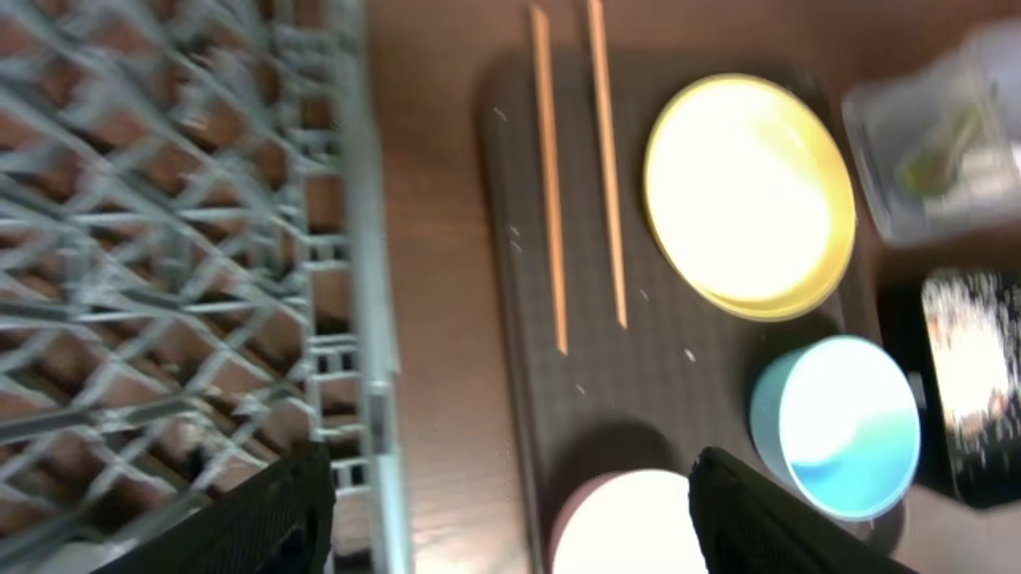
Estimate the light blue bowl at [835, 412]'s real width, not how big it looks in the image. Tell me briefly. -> About 4.8in across.
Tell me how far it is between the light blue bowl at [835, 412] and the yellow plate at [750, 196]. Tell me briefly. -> Around 7.1in, point to point.
